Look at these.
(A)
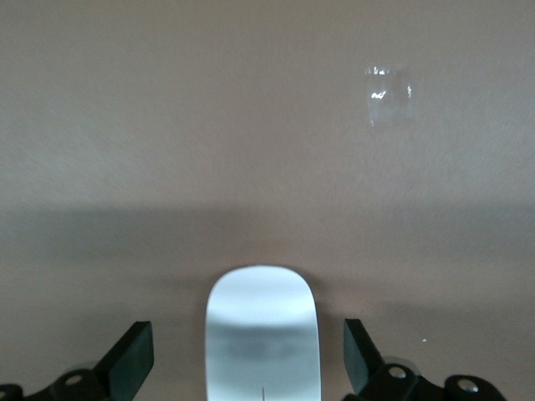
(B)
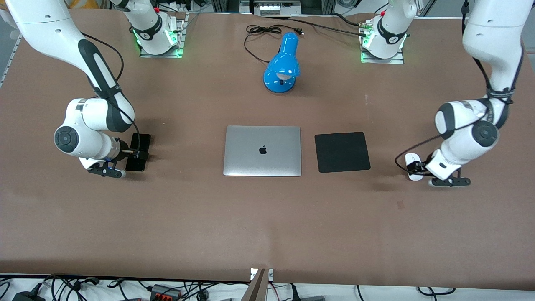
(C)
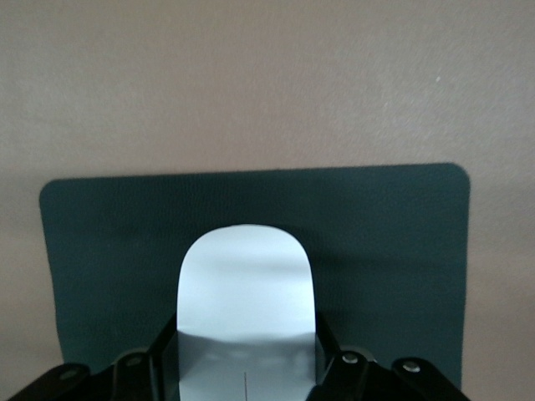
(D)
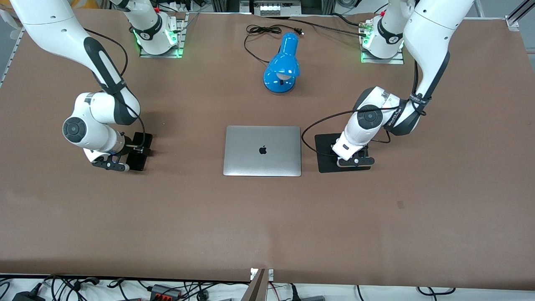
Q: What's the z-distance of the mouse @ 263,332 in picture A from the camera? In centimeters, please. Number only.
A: 17.7
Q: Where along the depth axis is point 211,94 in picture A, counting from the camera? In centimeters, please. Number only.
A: 18.1
